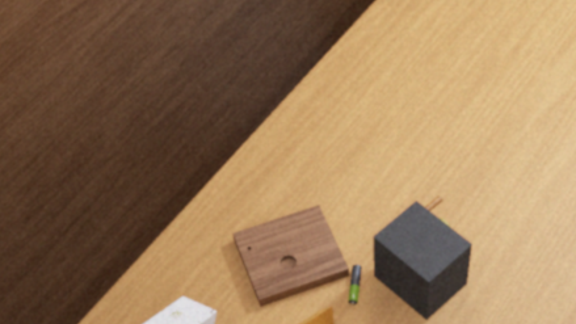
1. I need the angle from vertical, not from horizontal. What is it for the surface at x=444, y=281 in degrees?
approx. 0 deg
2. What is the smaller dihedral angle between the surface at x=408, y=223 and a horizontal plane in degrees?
approx. 0 deg
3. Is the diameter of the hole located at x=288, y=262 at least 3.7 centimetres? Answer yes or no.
no
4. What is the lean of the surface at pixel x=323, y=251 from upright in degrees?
approx. 90 deg
